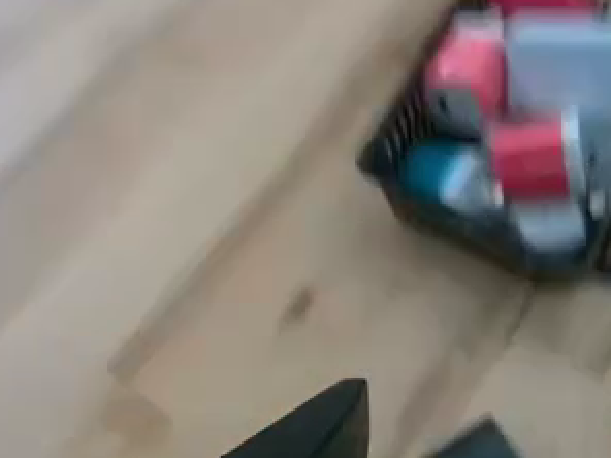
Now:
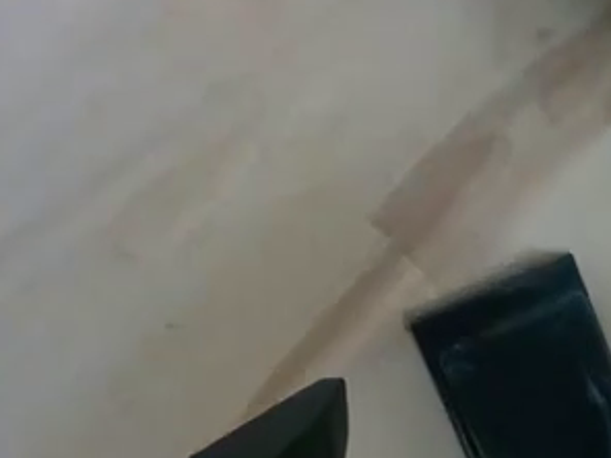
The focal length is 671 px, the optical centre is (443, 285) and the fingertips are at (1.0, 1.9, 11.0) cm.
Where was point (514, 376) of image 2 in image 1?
out of view
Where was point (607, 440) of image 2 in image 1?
out of view
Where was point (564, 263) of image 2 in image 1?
[491, 420]
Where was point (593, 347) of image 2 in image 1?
out of view
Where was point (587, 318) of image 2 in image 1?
[510, 448]
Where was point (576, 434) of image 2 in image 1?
out of view
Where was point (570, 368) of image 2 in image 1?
out of view
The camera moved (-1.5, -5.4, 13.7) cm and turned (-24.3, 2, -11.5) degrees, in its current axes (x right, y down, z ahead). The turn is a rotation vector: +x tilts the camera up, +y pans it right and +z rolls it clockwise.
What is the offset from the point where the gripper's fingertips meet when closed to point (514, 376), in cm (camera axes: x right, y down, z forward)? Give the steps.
In image 1: out of view, so can't triangulate
Depth by eye: about 12.7 cm
Right of the camera = (x - centre x) * depth / focal length = (514 - 443) * 12.7 / 671 = 1.3 cm
Down from the camera = (y - centre y) * depth / focal length = (376 - 285) * 12.7 / 671 = 1.7 cm
From the fingertips = (right, down, depth) - fingertips = (1.3, 1.7, 12.7) - (1.0, 1.9, 11.0) = (0.3, -0.2, 1.7) cm
Between the fingers? no
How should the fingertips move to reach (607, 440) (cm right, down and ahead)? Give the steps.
In image 1: out of view, so can't triangulate
Depth by eye: about 13.0 cm
Right of the camera = (x - centre x) * depth / focal length = (607 - 443) * 13.0 / 671 = 3.2 cm
Down from the camera = (y - centre y) * depth / focal length = (440 - 285) * 13.0 / 671 = 3.0 cm
From the fingertips = (right, down, depth) - fingertips = (3.2, 3.0, 13.0) - (1.0, 1.9, 11.0) = (2.2, 1.1, 2.0) cm
Between the fingers? no
